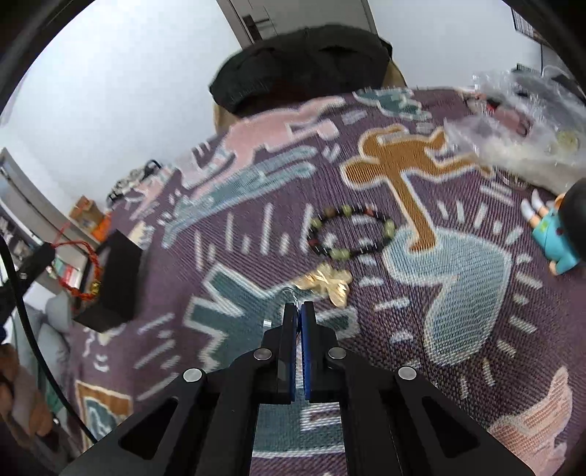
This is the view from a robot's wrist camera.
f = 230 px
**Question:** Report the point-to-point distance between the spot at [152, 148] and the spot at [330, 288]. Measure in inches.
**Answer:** 76.4

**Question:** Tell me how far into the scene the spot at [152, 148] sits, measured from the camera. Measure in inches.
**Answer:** 55.8

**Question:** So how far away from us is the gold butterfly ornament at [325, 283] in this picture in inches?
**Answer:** 6.6

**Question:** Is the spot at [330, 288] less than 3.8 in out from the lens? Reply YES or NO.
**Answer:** NO.

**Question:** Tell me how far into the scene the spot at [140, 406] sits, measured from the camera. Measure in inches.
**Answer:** 6.0

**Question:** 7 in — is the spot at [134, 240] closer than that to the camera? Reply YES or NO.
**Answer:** NO.

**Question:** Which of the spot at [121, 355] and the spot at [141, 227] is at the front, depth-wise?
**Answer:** spot at [121, 355]

